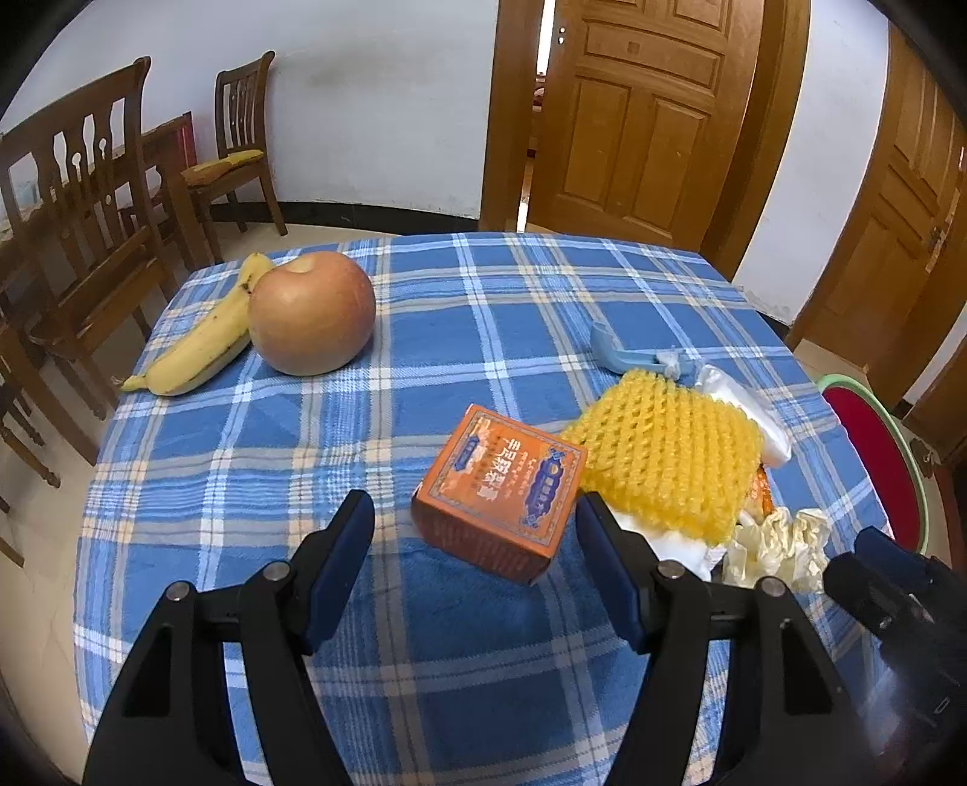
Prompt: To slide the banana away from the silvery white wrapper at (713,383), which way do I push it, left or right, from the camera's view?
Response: left

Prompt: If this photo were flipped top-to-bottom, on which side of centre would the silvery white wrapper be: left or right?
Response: right

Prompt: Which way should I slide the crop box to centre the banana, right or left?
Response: left

